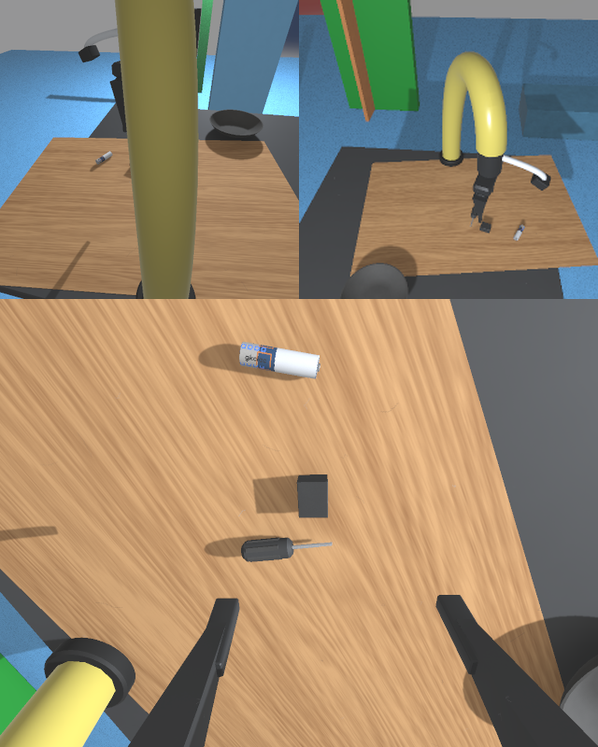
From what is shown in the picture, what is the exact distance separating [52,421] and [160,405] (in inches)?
3.48

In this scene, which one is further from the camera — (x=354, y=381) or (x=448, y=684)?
(x=448, y=684)

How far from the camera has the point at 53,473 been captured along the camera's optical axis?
29.0 centimetres

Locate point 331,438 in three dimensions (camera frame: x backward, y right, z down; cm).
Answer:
(-25.9, 2.4, -6.1)

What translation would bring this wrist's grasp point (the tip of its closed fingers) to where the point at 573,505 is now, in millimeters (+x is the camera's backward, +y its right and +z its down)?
(-102, 188, -50)

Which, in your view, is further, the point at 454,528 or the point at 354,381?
the point at 454,528

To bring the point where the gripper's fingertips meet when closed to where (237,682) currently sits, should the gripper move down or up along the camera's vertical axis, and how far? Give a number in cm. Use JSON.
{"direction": "down", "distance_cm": 13.8}

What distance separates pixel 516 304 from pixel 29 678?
2.313 m

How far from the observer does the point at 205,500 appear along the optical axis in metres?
0.290

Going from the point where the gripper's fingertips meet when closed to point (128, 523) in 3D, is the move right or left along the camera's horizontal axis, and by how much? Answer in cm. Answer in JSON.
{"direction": "left", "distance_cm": 16.3}

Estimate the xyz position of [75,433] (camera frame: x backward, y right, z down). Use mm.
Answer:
(-273, -171, -68)

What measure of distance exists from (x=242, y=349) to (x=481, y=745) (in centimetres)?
47.0

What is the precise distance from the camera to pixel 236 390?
0.817 feet

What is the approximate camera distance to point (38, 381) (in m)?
0.257

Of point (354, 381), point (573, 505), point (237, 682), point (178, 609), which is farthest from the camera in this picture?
point (237, 682)

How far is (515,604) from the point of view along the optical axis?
0.312 m

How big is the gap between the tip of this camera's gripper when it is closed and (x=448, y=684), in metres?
0.272

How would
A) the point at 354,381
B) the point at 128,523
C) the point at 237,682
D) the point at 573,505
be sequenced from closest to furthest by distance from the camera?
1. the point at 354,381
2. the point at 573,505
3. the point at 128,523
4. the point at 237,682

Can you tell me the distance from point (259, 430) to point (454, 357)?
0.453 feet

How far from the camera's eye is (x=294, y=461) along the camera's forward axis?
26.9cm

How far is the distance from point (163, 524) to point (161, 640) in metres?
0.137

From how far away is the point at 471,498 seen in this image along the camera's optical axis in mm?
271

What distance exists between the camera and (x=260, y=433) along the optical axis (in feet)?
0.857

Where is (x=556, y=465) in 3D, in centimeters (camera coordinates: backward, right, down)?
(-25.5, 18.4, -4.1)

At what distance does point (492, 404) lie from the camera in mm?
240

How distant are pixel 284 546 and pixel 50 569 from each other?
0.755 feet
